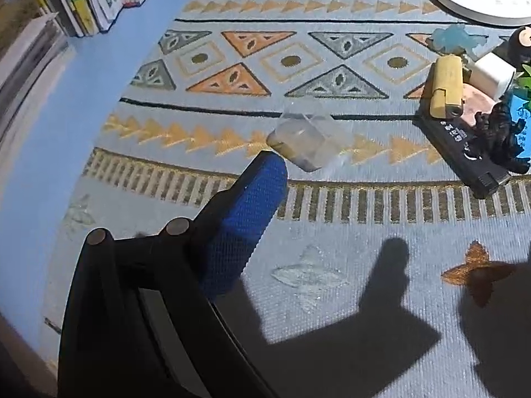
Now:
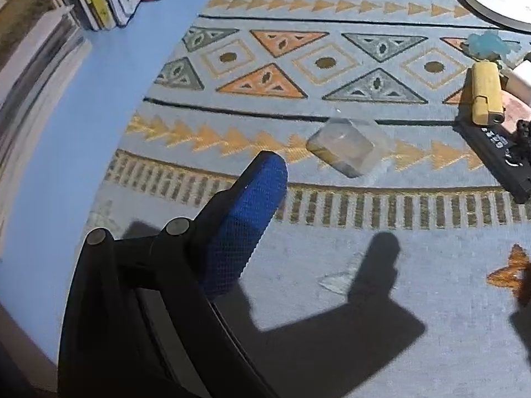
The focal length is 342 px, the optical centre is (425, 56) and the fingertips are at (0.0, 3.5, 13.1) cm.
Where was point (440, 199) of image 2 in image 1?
[395, 193]
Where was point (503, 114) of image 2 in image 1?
[461, 106]
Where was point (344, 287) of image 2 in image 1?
[295, 279]
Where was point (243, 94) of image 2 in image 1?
[211, 92]
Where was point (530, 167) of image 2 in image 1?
[490, 160]
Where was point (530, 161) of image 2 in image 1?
[490, 155]
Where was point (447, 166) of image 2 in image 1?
[405, 160]
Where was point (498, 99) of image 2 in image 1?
[458, 91]
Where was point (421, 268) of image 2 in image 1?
[374, 263]
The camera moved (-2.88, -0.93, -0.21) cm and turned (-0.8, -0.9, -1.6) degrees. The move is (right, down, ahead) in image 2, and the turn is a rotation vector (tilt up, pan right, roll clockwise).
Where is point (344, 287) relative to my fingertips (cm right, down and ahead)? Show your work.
Same point in image 1: (295, 279)
Lens distortion: too large to triangulate
Estimated depth ≈ 16.2 cm
Right of the camera ≈ -4.7 cm
Down from the camera ≈ 13.5 cm
Offset = (right, down, depth) - fingertips = (-4.7, 13.5, 16.2) - (0.0, 3.5, 13.1) = (-4.7, 10.0, 3.1) cm
Would the fingertips close on that exact spot? no
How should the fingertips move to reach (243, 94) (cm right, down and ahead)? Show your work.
Same point in image 1: (211, 92)
Lens distortion: too large to triangulate
Estimated depth ≈ 26.0 cm
Right of the camera ≈ -15.4 cm
Down from the camera ≈ 3.2 cm
Offset = (right, down, depth) - fingertips = (-15.4, 3.2, 26.0) - (0.0, 3.5, 13.1) = (-15.4, -0.3, 12.9) cm
Would the fingertips close on that exact spot? no
